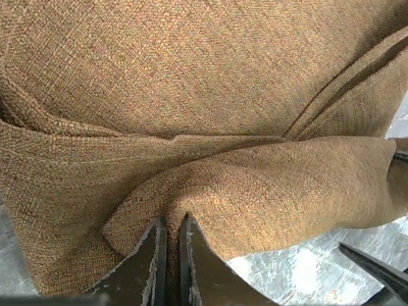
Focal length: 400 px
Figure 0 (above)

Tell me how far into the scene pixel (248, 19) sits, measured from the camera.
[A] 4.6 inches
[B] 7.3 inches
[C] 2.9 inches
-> [B] 7.3 inches
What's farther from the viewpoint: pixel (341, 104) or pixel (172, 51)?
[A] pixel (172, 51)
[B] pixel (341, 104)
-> [B] pixel (341, 104)
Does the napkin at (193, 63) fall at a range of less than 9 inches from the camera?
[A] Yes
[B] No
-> [A] Yes
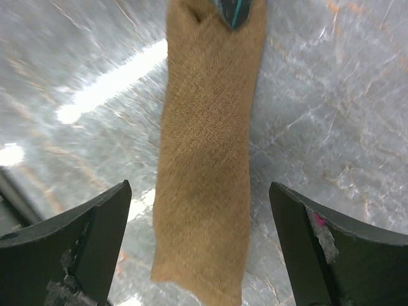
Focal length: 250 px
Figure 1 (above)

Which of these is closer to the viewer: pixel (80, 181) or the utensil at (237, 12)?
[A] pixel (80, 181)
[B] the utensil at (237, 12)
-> [B] the utensil at (237, 12)
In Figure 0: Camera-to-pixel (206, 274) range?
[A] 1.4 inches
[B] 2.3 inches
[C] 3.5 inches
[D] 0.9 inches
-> [C] 3.5 inches
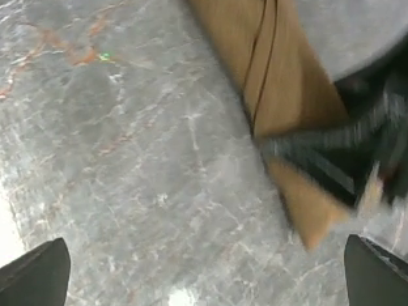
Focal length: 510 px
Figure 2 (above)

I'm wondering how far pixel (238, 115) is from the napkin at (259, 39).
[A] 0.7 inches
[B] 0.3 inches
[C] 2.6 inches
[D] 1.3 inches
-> [C] 2.6 inches
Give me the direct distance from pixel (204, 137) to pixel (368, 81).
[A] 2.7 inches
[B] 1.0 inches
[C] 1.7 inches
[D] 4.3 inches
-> [D] 4.3 inches
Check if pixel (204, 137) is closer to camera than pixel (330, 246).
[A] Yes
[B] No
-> [A] Yes
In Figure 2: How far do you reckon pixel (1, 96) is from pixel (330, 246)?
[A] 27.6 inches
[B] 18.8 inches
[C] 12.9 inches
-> [C] 12.9 inches
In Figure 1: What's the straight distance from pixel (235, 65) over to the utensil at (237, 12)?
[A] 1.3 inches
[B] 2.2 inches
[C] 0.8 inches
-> [A] 1.3 inches
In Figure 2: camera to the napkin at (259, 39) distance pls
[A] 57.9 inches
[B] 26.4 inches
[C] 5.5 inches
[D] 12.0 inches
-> [D] 12.0 inches
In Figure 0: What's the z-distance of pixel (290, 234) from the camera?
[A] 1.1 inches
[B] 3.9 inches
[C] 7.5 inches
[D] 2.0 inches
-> [C] 7.5 inches
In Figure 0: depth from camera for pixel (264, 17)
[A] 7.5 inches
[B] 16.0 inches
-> [A] 7.5 inches
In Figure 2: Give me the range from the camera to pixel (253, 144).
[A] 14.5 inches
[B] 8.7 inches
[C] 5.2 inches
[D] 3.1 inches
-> [A] 14.5 inches
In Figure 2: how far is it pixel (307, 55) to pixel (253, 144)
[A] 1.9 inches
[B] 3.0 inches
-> [B] 3.0 inches
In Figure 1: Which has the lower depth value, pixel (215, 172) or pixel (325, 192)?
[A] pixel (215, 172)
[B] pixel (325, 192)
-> [A] pixel (215, 172)
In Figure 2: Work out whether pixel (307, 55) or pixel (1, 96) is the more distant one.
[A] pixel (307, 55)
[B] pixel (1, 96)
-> [A] pixel (307, 55)
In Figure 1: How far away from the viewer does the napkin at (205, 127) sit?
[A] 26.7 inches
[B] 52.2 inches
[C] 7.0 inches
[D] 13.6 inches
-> [C] 7.0 inches
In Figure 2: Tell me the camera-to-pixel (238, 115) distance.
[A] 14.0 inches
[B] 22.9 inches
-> [A] 14.0 inches
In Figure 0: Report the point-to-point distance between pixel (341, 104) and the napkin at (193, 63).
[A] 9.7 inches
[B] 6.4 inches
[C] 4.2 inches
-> [C] 4.2 inches
